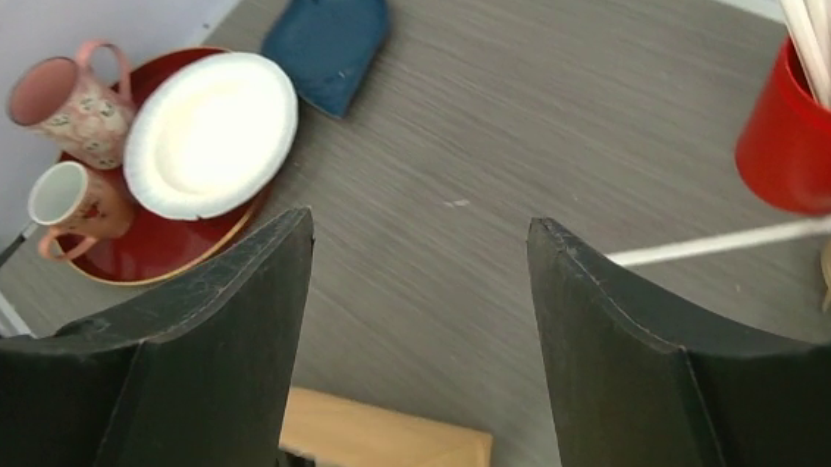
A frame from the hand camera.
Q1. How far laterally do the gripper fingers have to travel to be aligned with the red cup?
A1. right by 278 millimetres

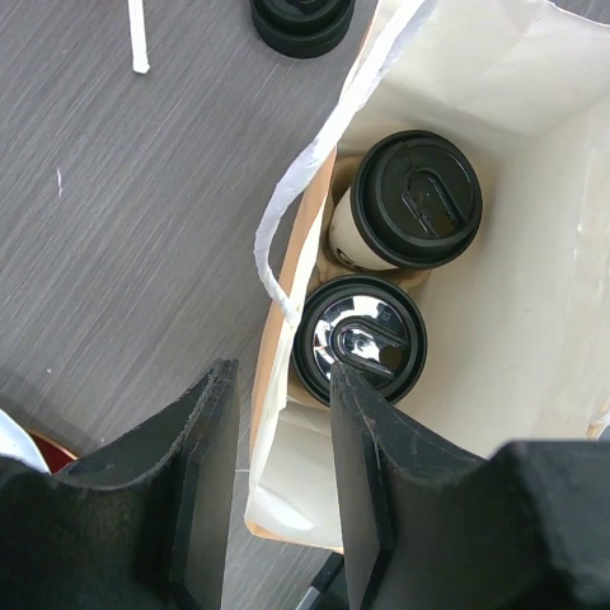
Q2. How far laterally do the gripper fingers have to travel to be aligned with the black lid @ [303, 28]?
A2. right by 13 millimetres

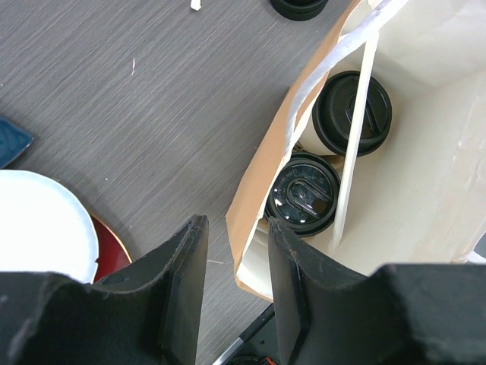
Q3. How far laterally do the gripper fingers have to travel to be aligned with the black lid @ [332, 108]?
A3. right by 92 millimetres

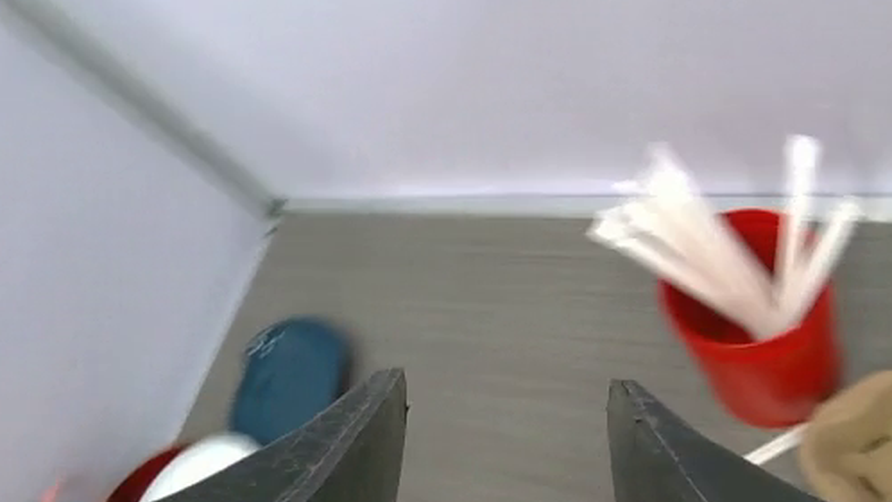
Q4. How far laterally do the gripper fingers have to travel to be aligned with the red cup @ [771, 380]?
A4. right by 176 millimetres

